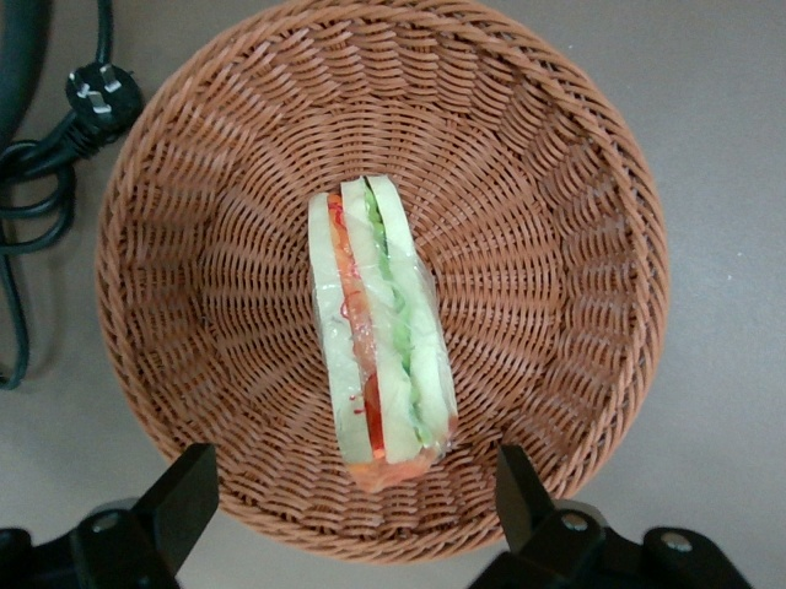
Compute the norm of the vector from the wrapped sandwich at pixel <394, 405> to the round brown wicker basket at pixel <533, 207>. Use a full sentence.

The direct distance between the wrapped sandwich at pixel <394, 405> and the round brown wicker basket at pixel <533, 207> works out to 14.6 centimetres.

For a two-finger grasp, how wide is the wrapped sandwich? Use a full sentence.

The span of the wrapped sandwich from edge to edge is 4.9 centimetres.

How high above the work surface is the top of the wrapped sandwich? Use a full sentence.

Measured up from the work surface, the highest point of the wrapped sandwich is at 12.7 centimetres.

